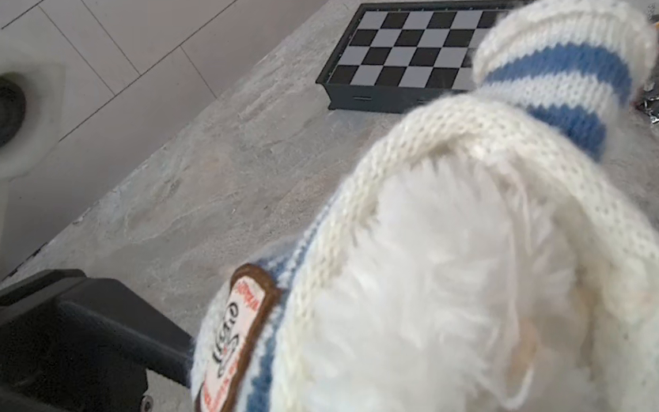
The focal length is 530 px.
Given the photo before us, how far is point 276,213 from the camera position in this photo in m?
0.527

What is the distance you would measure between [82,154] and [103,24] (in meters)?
0.149

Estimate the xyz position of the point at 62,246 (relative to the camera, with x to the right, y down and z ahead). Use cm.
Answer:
(-28.0, 3.9, 62.2)

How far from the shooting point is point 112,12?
2.121 ft

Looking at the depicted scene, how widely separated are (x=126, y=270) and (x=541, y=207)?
531mm

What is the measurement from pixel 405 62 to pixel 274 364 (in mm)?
465

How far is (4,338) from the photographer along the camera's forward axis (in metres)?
0.158

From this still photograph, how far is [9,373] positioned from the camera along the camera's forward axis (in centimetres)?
16.1

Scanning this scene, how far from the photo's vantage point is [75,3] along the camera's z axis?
2.044ft

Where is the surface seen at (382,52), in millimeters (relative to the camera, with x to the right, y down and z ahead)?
(57, -148, 545)

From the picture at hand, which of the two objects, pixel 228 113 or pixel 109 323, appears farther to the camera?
pixel 228 113

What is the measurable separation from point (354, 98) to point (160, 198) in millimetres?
233

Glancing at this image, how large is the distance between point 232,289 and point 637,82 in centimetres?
9.1

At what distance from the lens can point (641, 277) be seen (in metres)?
0.079

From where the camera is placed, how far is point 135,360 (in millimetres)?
168

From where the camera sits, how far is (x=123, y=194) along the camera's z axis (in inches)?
24.96

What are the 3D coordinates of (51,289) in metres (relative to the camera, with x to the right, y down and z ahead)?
(-0.085, 0.024, 0.181)

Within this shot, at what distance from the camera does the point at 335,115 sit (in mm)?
573

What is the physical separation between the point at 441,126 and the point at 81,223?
611mm
